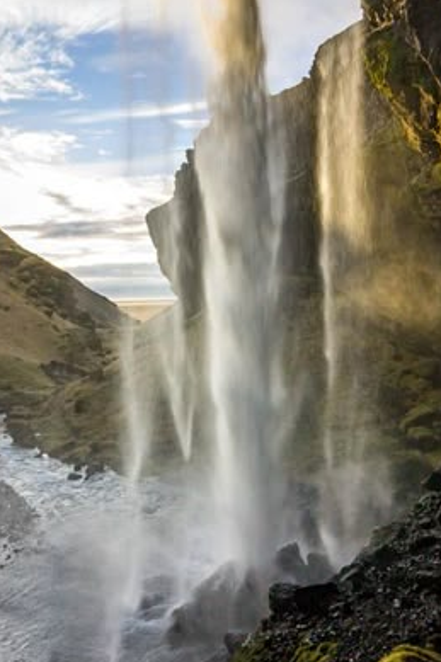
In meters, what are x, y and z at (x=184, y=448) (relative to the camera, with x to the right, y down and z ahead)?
(-2.51, 8.05, 41.75)

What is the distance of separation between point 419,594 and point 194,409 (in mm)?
30368

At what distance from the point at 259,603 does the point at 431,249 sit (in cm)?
2631

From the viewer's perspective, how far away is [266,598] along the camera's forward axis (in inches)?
864

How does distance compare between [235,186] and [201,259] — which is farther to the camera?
[201,259]

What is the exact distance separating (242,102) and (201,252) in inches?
662

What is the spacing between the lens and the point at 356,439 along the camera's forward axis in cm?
3623

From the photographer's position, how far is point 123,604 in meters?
23.7

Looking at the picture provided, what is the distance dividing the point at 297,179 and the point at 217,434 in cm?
2091

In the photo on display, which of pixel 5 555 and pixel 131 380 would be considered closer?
pixel 5 555

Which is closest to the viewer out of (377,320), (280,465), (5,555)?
(5,555)

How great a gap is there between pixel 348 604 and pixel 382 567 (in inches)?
77.4

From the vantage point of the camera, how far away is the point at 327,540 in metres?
27.4

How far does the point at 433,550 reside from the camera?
17.2 metres

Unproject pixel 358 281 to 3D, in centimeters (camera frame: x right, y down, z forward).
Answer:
(992, -359, 4446)

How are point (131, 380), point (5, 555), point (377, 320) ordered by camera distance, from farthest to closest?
point (131, 380) > point (377, 320) > point (5, 555)

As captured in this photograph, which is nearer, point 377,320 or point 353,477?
point 353,477

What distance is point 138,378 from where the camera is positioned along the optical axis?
51539 millimetres

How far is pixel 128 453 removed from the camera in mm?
43868

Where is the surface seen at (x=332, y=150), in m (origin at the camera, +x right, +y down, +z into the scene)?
(8.31, -13.46, 45.62)

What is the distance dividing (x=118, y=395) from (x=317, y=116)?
27898 millimetres

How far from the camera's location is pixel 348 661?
12965 millimetres

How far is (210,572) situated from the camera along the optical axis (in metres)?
25.8
